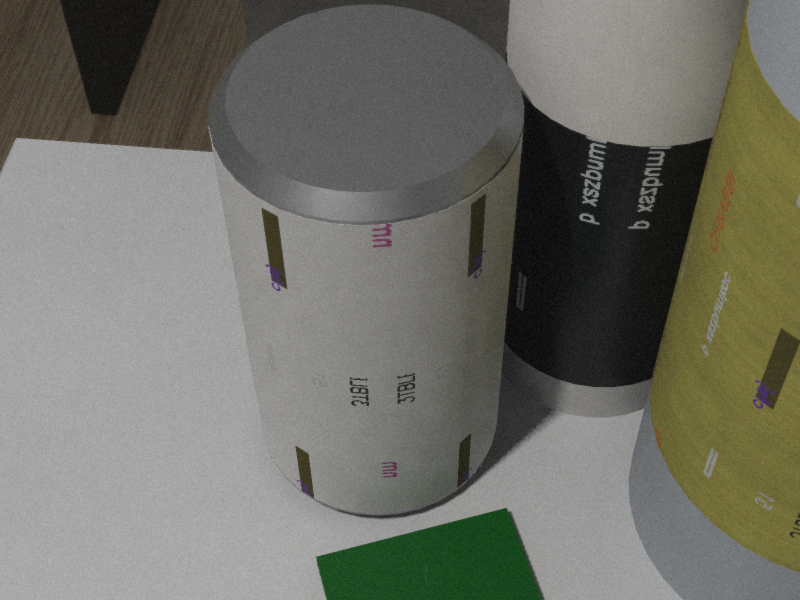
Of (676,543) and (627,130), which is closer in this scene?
(627,130)

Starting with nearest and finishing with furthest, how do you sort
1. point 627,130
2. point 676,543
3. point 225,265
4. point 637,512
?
point 627,130, point 676,543, point 637,512, point 225,265

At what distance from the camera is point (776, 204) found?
8.32 inches

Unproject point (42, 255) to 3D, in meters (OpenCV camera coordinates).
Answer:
(-0.113, -0.014, 0.388)

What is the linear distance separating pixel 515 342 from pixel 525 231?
0.148 ft

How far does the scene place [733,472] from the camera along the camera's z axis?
0.263m

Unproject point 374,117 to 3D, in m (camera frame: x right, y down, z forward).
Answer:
(-0.005, -0.037, 0.248)

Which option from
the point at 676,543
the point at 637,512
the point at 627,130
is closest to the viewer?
the point at 627,130

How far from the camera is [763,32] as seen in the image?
0.203m

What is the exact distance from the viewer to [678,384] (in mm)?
272

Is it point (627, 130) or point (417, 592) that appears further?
point (417, 592)

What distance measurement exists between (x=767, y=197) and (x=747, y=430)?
0.193 ft

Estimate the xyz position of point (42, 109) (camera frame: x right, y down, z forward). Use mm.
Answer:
(-523, -279, 1789)

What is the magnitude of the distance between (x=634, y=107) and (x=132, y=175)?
207mm

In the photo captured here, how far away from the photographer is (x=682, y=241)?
29.3 cm

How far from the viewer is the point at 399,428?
0.292 metres

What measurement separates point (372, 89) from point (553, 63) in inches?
1.56

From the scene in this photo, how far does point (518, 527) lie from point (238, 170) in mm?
135

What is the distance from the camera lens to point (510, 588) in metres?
0.310

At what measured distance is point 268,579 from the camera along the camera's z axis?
0.317m

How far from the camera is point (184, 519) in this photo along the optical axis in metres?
0.328

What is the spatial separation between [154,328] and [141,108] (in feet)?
4.855
